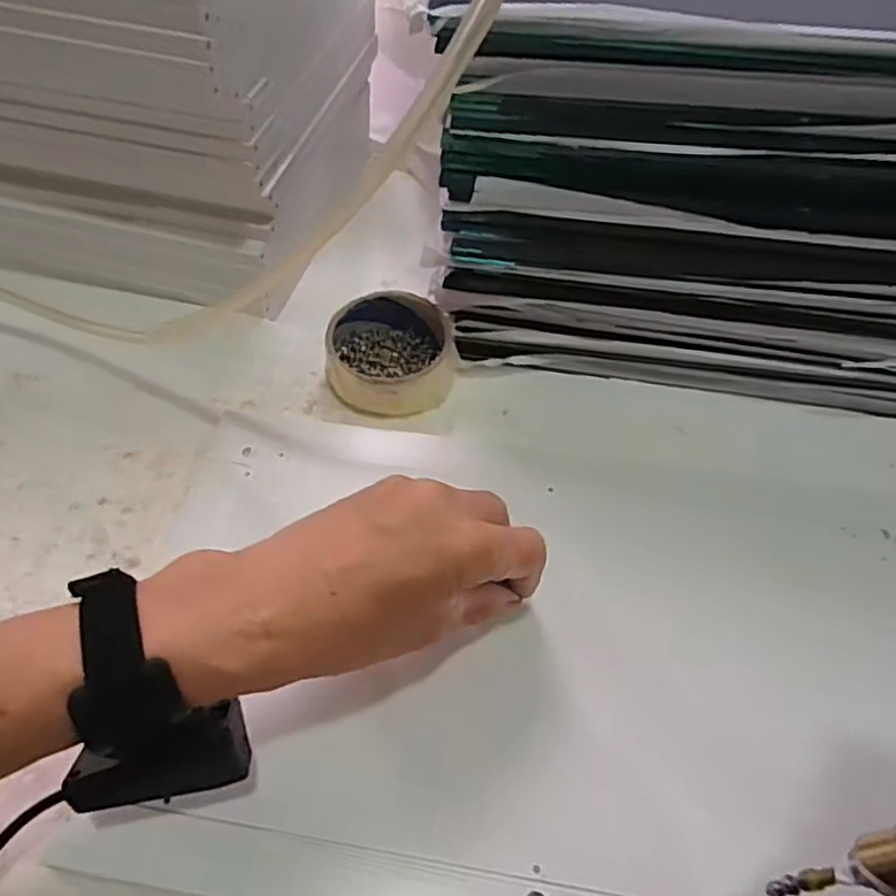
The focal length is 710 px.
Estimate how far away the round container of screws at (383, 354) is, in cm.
47.8
